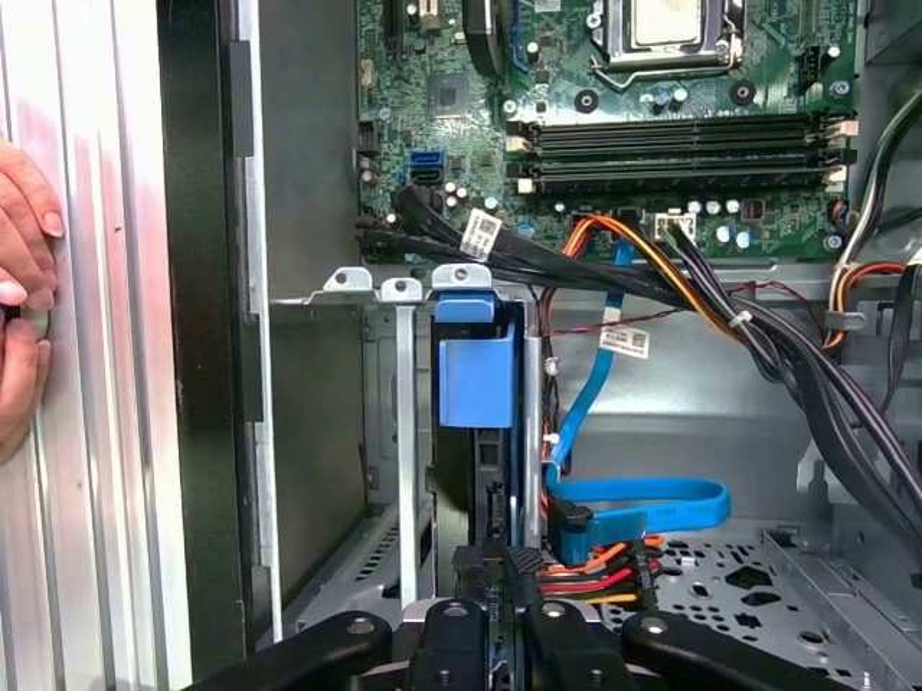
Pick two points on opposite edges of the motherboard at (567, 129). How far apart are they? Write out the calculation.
True size ≈ 23.9 cm
Opposite edges: (360, 129), (856, 129)
Apparent size = 856 - 360 = 496 px
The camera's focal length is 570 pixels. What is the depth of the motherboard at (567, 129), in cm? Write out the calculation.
Depth = focal length × true size / apparent size = 570 × 23.9 / 496 = 27.5 cm
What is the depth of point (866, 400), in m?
0.210
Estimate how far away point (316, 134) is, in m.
0.246
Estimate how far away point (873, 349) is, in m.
0.243
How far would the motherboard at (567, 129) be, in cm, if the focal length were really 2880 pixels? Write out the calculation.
Depth = focal length × true size / apparent size = 2880 × 23.9 / 496 = 138.8 cm
